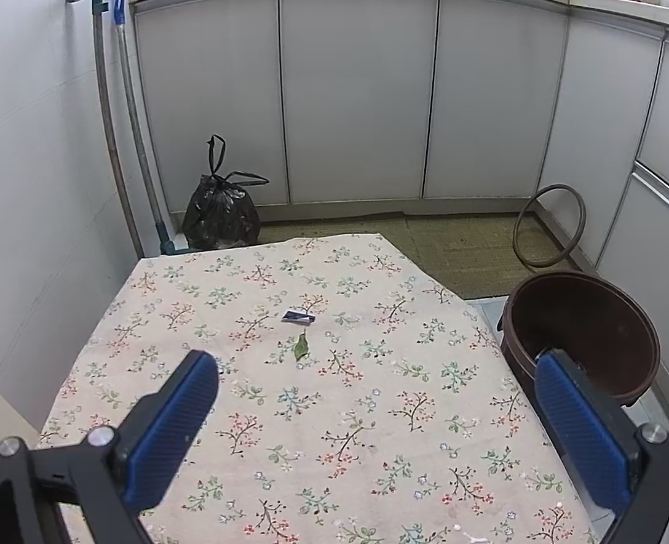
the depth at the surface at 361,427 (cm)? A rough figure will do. around 39 cm
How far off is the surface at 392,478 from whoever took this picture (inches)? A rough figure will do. around 13 in
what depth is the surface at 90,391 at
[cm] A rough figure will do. around 41 cm
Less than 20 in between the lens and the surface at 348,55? nope
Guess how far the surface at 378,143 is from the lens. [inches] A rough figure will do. around 38 in
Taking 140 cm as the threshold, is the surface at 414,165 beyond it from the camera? nope
